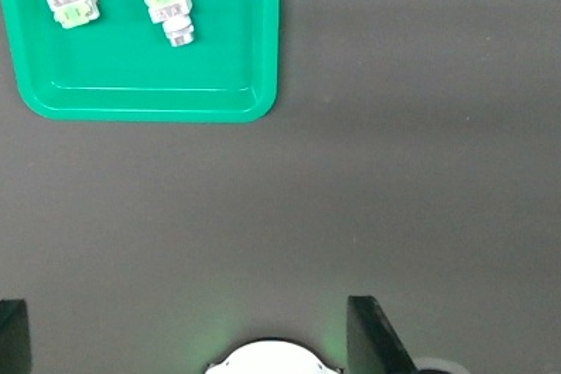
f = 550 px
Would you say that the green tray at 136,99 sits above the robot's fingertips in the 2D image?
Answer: yes
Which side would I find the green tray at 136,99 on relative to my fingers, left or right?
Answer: left
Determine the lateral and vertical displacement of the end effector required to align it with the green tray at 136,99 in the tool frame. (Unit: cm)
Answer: left 8.2 cm and up 5.5 cm
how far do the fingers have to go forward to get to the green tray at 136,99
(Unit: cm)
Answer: 41.3 cm
